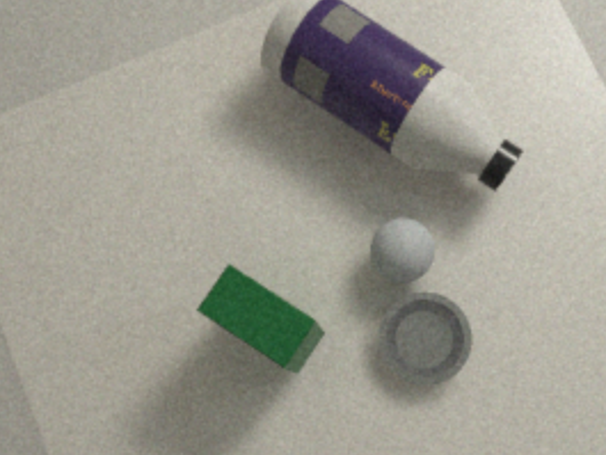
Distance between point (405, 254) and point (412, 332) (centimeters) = 5.6
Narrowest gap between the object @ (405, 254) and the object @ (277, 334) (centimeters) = 4.9
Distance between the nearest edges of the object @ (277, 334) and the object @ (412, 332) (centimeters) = 3.4
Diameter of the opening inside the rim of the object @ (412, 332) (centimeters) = 4.7
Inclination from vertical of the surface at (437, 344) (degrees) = 89
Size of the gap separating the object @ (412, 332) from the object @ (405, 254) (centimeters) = 0.7
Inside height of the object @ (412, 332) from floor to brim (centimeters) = 0.9
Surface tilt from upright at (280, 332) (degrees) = 90
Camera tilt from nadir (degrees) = 14
